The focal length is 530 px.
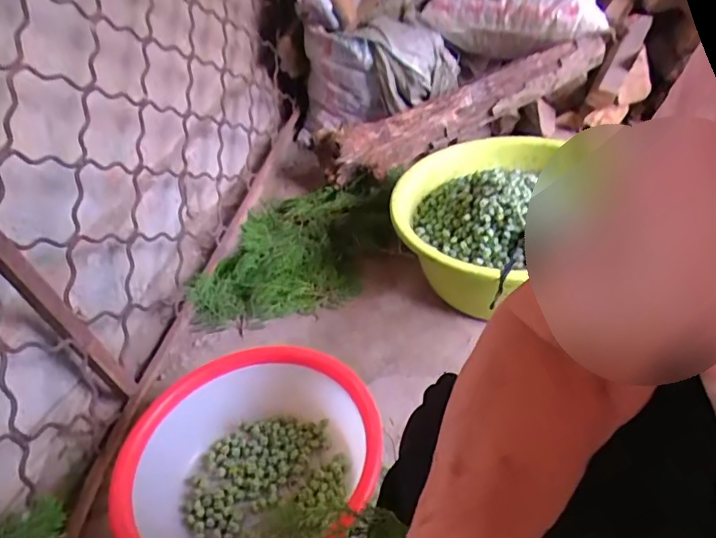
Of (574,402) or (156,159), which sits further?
(156,159)

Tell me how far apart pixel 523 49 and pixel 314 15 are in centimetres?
57.6

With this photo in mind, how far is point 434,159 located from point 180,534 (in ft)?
2.712

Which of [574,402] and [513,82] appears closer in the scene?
[574,402]

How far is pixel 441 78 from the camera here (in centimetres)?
134.9

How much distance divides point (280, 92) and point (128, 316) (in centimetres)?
90.9

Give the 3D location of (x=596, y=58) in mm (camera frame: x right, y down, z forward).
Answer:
(571, -505, 1265)

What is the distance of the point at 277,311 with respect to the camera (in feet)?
3.512

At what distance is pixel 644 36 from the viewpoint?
4.217ft

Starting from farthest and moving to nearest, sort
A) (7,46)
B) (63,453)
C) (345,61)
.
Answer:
(345,61), (63,453), (7,46)

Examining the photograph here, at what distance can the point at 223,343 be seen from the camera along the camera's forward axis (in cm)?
105.1

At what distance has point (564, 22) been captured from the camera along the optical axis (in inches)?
48.87

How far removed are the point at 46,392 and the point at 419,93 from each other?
1.070 metres

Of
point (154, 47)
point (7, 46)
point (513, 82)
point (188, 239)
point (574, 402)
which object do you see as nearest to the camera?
point (574, 402)

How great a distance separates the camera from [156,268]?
1099mm

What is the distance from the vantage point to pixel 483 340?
328mm

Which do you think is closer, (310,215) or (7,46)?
(7,46)

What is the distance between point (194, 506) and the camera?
775 mm

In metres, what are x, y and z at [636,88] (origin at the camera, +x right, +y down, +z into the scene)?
(0.666, -0.430, 1.260)

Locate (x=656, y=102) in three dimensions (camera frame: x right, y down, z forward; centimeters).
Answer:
(75.7, -42.2, 133.5)

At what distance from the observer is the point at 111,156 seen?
3.559 ft

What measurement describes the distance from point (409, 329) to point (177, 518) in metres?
0.495

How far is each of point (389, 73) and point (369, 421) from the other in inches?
36.94
